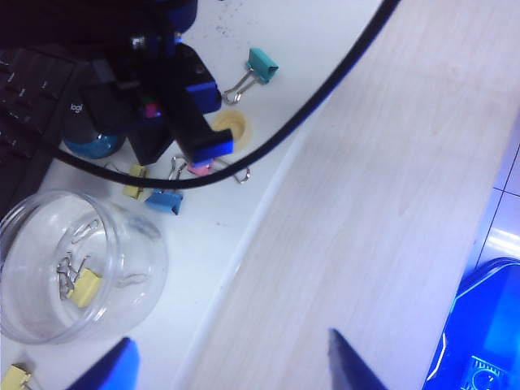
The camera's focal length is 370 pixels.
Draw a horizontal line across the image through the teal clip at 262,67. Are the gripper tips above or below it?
below
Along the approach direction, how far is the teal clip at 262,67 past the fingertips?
roughly 0.244 metres
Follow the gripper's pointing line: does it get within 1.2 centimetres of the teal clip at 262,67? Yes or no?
no
